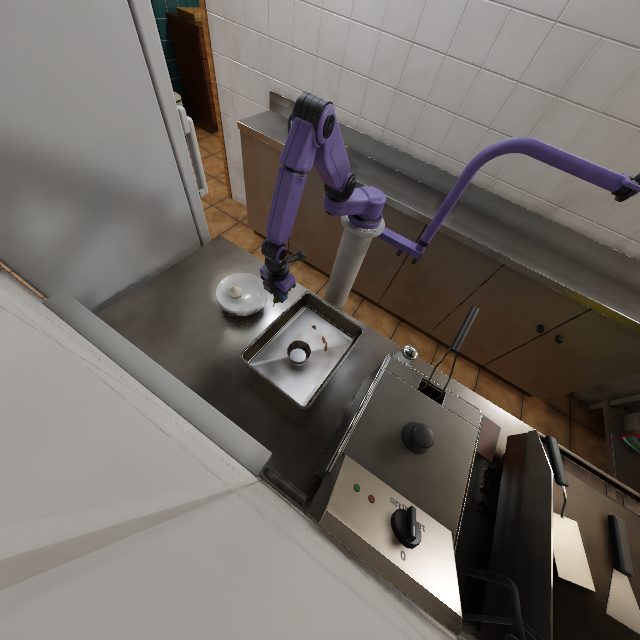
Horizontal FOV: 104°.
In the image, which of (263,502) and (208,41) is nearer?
(263,502)

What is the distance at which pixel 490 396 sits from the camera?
67.48 inches

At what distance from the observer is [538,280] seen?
1.161 meters

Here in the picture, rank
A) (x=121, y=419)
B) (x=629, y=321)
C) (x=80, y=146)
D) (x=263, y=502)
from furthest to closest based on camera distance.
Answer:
1. (x=629, y=321)
2. (x=80, y=146)
3. (x=263, y=502)
4. (x=121, y=419)

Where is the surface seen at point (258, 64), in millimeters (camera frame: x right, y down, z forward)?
(-370, -1536, 1477)

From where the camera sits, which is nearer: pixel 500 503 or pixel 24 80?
pixel 24 80

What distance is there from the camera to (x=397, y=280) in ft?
5.307

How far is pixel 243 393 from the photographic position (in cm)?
74.5

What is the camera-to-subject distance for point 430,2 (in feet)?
3.240

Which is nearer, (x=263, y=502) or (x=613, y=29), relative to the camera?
(x=263, y=502)

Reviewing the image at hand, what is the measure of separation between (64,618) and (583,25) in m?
1.622

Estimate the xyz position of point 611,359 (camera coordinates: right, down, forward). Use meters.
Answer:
(1.465, 0.198, 1.235)

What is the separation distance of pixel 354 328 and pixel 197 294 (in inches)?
23.14

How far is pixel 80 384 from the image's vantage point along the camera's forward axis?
0.106 meters

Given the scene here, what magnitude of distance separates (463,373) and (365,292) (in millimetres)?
917

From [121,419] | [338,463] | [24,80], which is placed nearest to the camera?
[121,419]

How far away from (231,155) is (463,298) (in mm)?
2104

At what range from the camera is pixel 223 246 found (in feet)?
3.453

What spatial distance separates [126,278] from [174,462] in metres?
1.046

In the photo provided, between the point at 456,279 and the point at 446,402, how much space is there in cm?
102.4

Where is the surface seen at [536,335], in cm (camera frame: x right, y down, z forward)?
(119.9, 8.6, 136.0)

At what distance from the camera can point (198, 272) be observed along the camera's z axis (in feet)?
3.142

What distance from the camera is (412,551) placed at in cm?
36.2
